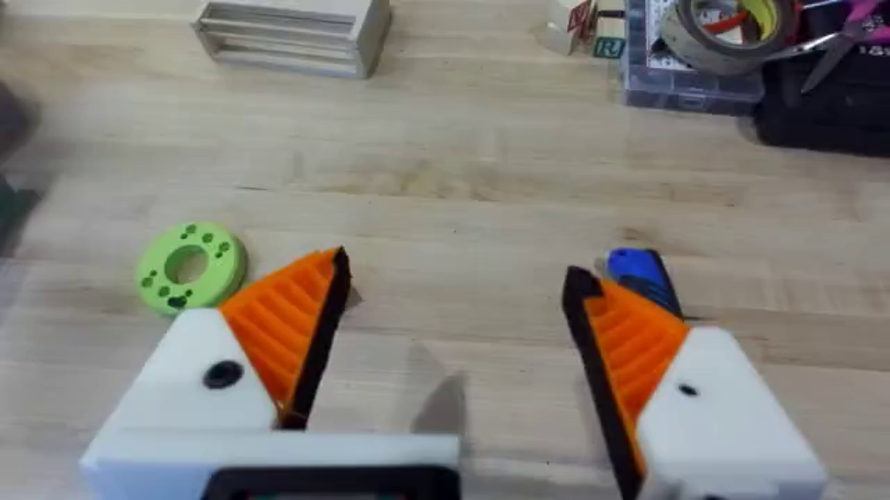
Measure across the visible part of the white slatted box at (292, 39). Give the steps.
Actual size ~ 19.7 cm
Endpoints: (199, 39), (383, 39)
Size in pixels = 383 - 199 = 184 px
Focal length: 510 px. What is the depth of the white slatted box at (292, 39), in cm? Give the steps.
Depth = focal length * actual size / size in pixels = 510 * 19.7 / 184 = 54.6 cm
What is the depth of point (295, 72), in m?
0.56
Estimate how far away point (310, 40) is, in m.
0.55
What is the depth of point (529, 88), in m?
0.54
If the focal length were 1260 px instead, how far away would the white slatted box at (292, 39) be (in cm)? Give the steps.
Depth = focal length * actual size / size in pixels = 1260 * 19.7 / 184 = 134.9 cm
